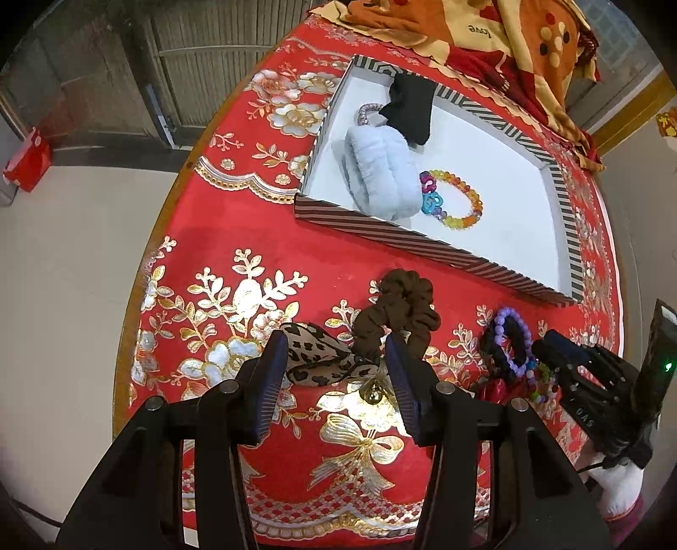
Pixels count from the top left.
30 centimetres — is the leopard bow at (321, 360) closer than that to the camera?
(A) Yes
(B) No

(A)

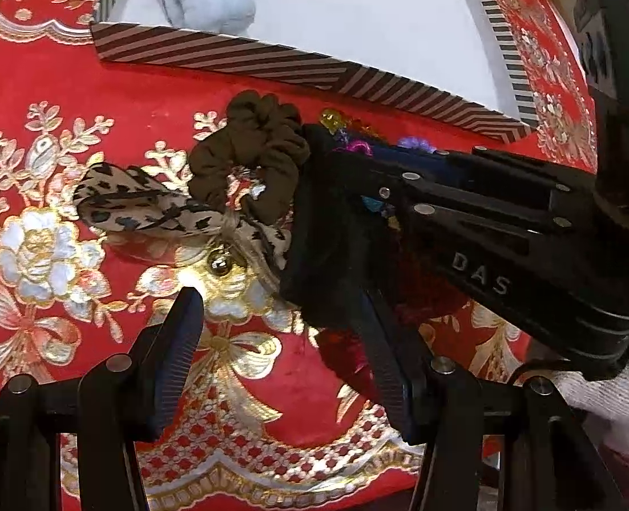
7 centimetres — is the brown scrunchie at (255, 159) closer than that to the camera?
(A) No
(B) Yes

(A)

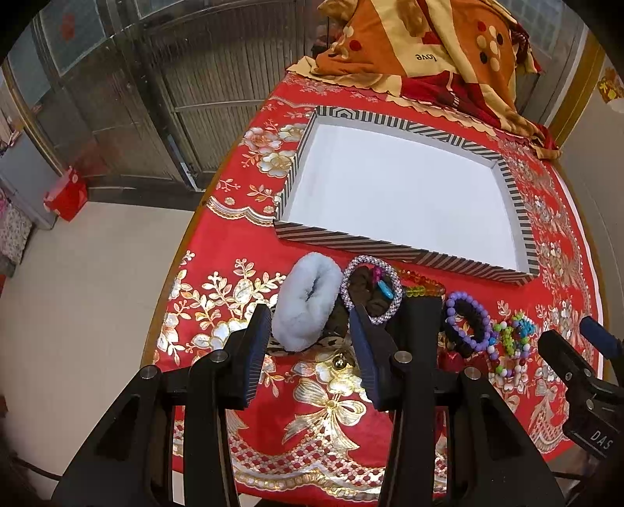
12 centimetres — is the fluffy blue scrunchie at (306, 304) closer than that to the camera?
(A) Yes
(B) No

(B)

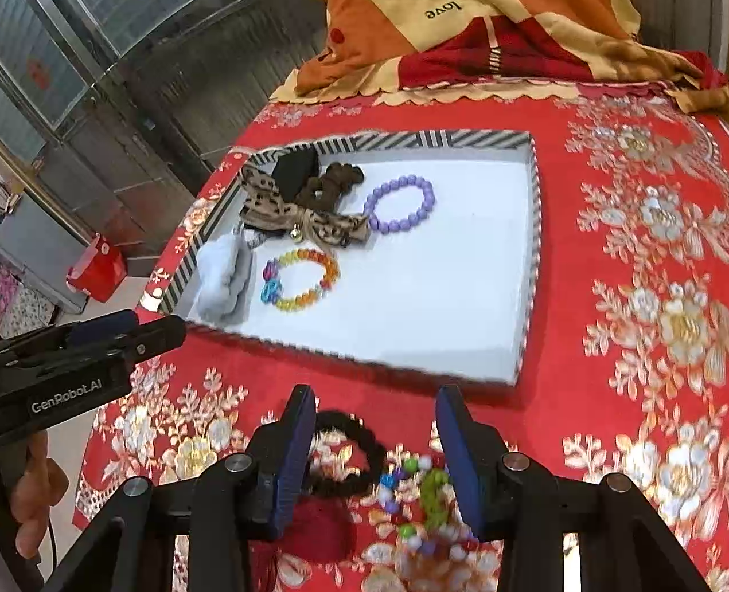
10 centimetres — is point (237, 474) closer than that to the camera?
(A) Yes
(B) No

(A)

